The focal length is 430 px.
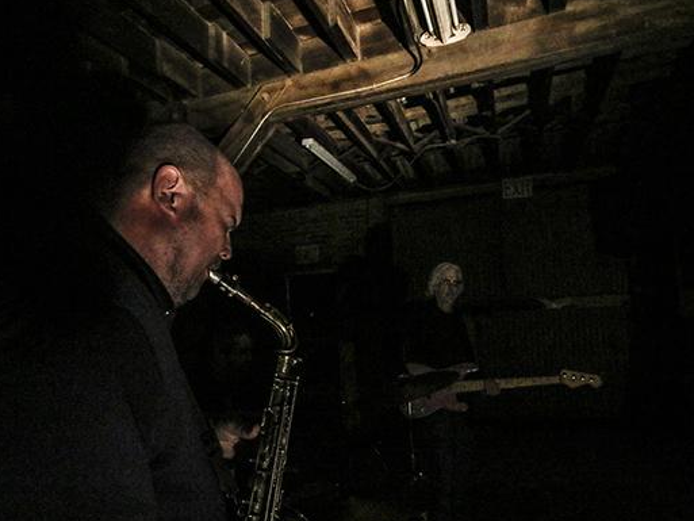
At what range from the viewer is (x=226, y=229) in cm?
186

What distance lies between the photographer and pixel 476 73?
3.70m

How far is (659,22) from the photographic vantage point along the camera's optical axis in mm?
3252

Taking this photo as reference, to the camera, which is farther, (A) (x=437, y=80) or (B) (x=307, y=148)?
(B) (x=307, y=148)

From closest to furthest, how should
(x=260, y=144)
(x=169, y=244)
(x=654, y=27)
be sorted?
(x=169, y=244)
(x=654, y=27)
(x=260, y=144)

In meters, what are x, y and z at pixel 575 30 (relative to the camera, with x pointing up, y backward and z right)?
(1.83, -3.43, 1.83)

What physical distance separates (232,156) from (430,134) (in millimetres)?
3332

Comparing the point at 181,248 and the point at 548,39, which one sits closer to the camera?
the point at 181,248

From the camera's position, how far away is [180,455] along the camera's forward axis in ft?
4.32

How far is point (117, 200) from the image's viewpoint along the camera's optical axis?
5.08 ft

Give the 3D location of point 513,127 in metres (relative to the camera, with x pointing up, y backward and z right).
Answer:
(1.91, -6.21, 2.41)

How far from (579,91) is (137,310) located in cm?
572

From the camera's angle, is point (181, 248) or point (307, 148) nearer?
point (181, 248)

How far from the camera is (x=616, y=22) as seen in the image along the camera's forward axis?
11.0 feet

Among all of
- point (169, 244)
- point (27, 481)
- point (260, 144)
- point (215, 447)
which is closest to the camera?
point (27, 481)

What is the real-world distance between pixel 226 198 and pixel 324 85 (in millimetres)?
2647

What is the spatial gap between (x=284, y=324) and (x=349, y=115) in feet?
10.2

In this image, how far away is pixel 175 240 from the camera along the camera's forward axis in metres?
1.60

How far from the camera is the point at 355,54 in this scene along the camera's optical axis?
13.0ft

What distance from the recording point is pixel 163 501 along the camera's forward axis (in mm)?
1296

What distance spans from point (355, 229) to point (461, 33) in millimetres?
5868

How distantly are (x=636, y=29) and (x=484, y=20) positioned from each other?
3.79 feet

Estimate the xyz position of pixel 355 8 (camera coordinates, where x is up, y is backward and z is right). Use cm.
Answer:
(216, -381, 8)
